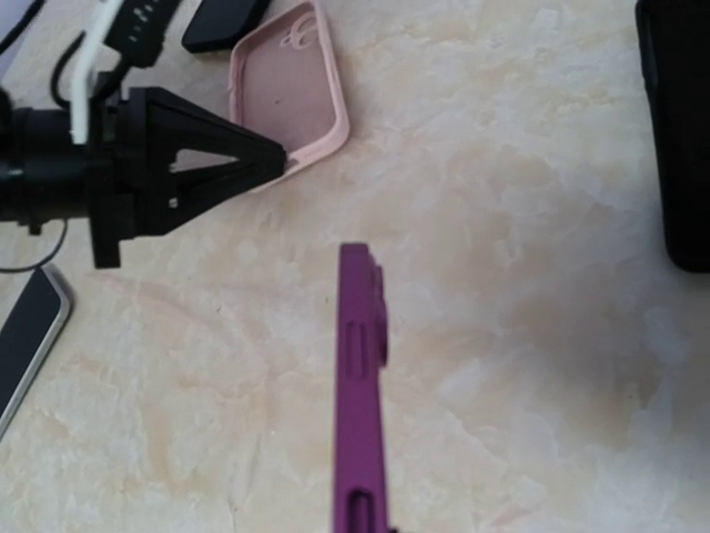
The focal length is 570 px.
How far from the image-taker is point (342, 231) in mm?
306

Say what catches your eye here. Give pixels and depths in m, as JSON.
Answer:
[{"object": "purple phone case", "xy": [361, 389], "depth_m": 0.094}]

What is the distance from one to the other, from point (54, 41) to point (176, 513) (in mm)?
598

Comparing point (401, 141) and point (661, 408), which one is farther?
point (401, 141)

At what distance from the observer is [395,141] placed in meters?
0.31

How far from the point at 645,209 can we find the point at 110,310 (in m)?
0.34

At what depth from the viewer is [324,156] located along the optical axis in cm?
31.3

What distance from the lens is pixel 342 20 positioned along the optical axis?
368 mm

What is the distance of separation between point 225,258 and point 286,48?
155mm

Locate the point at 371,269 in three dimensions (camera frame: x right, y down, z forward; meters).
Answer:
(0.005, 0.001, 0.131)

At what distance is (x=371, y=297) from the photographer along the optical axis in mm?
119

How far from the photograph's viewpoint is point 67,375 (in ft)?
1.24

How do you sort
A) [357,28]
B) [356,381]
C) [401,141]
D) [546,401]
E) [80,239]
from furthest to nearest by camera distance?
[80,239]
[357,28]
[401,141]
[546,401]
[356,381]

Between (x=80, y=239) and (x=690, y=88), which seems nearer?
(x=690, y=88)

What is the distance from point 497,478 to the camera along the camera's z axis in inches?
8.74

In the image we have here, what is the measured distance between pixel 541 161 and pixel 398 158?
0.08 metres

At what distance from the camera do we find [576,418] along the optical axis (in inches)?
8.50

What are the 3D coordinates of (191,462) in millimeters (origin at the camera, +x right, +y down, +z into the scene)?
(-88, 109, 299)
